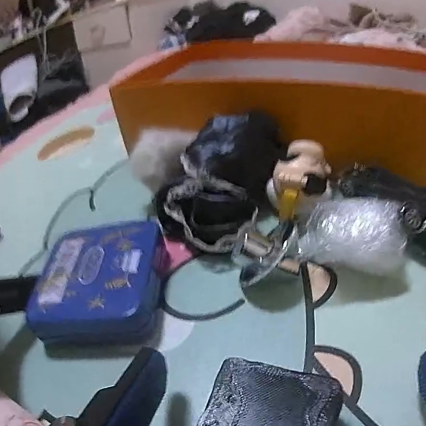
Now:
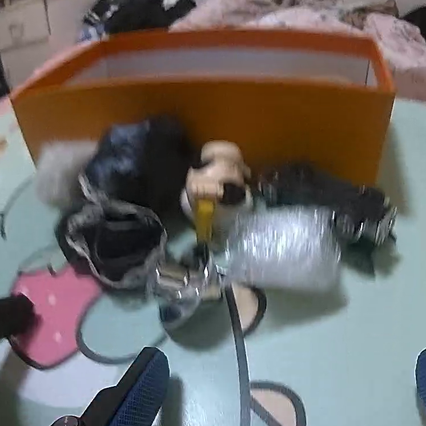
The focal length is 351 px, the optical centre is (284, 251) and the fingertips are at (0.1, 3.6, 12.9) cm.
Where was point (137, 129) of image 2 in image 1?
[237, 120]
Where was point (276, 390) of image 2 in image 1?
[338, 354]
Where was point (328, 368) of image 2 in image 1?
[387, 341]
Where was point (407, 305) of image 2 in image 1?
out of view
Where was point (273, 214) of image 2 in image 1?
[349, 202]
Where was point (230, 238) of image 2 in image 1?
[311, 220]
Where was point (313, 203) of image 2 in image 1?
[385, 197]
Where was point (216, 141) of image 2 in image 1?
[302, 139]
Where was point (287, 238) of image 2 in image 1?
[360, 221]
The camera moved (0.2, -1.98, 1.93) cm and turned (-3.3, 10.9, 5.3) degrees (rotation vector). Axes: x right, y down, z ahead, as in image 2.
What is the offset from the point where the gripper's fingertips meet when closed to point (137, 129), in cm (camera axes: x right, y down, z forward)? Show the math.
Same point in image 1: (237, 120)
Lens distortion: too large to triangulate
Estimated depth ≈ 15.2 cm
Right of the camera ≈ -7.1 cm
Down from the camera ≈ -5.9 cm
From the fingertips = (right, down, depth) - fingertips = (-7.1, -5.9, 15.2) - (0.1, 3.6, 12.9) = (-7.2, -9.5, 2.3) cm
Is that point where the fingertips would close? no
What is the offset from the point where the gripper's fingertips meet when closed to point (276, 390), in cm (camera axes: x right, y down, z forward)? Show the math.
Same point in image 1: (338, 354)
Lens distortion: small
With the camera's turn undone = (338, 354) rotated by (3.3, -10.9, -5.3) degrees = (279, 329)
Shift in y = 329 - 390 = -61 px
Pixels from centre = 329 - 251 = 78 px
Depth = (focal length * move down - pixels from centre * move ahead) / shift = (351 * (-1.98) - 78 * 1.93) / (-61) = (-694.98 - 150.54) / (-61) = -845.52 / (-61) = 13.9 cm
Right of the camera ≈ -0.4 cm
Down from the camera ≈ 5.8 cm
From the fingertips = (right, down, depth) - fingertips = (-0.4, 5.8, 13.9) - (0.1, 3.6, 12.9) = (-0.5, 2.2, 1.0) cm
Is that point where the fingertips would close? no
